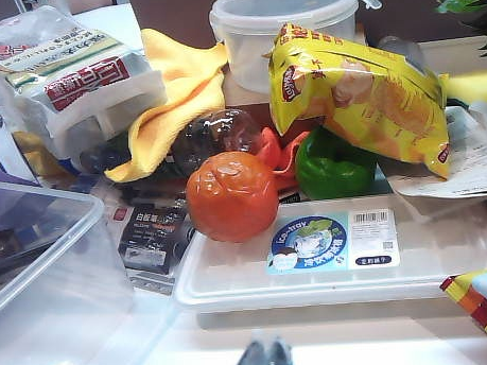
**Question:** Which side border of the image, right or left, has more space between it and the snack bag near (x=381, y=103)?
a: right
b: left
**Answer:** b

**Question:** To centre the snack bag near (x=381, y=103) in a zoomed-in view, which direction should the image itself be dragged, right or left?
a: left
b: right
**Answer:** a

